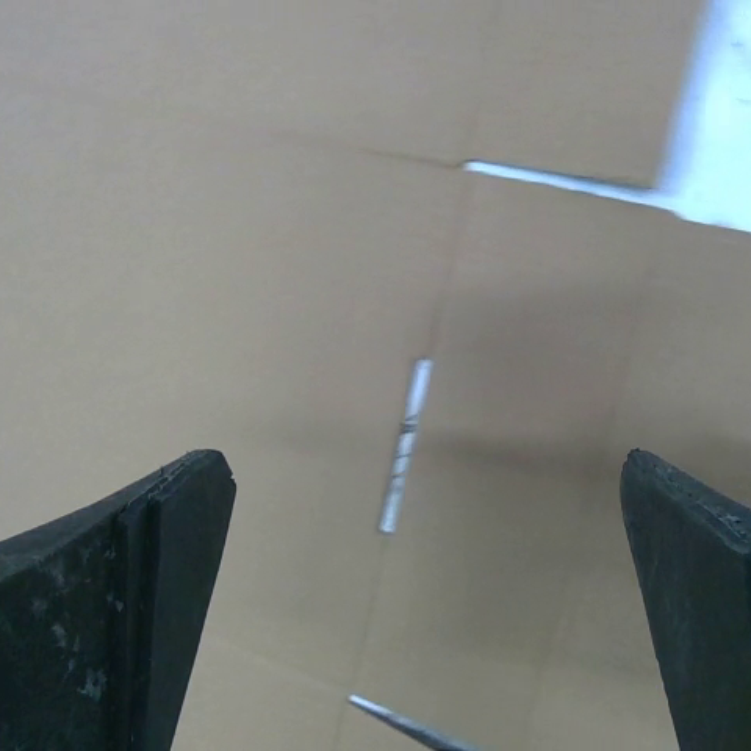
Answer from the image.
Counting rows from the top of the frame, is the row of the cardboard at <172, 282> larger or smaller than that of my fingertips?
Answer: smaller
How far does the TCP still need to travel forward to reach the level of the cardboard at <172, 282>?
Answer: 10.2 cm
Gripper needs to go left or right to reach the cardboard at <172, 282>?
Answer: left
